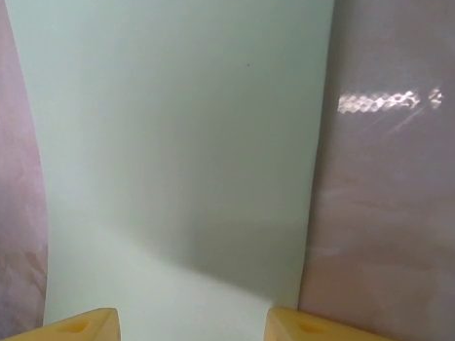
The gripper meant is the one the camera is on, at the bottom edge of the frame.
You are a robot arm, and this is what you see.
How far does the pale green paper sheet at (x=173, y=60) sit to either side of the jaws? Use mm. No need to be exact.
From here, 5 millimetres left.

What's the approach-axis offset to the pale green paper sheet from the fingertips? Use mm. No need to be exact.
Close to 26 millimetres.

